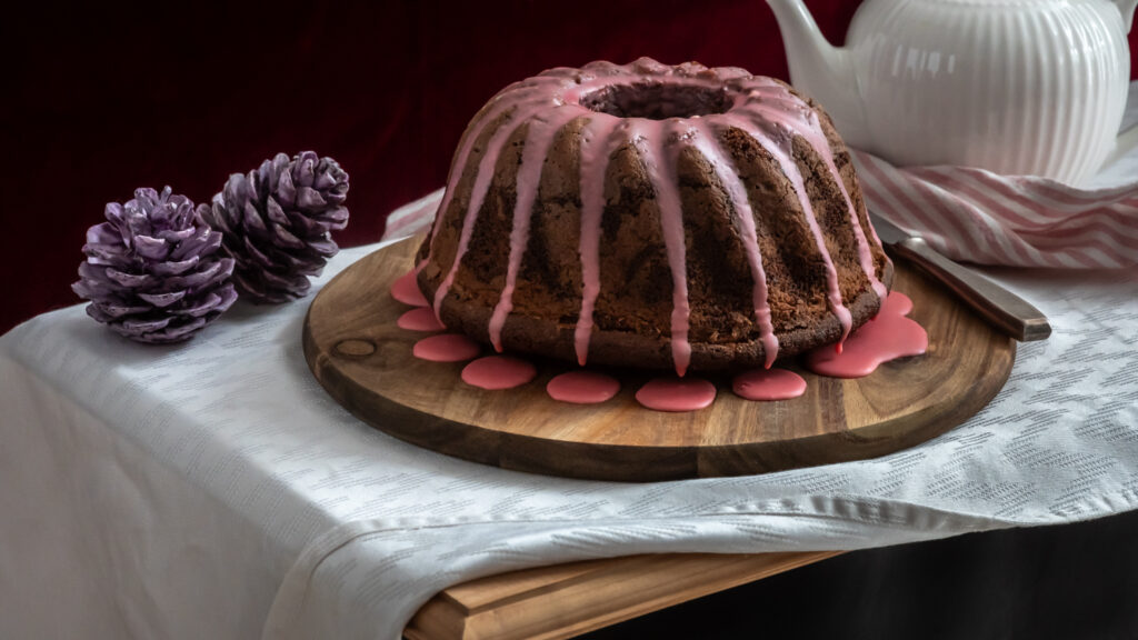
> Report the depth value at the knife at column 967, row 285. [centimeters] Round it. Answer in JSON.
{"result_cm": 104}
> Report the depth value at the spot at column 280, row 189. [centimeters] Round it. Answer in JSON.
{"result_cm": 103}
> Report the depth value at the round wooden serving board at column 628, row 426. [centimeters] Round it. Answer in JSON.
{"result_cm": 91}
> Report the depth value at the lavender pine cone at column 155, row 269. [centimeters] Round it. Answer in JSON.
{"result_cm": 98}
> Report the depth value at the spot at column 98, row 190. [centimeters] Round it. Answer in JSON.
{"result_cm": 116}
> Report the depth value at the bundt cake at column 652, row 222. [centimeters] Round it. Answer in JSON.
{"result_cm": 94}
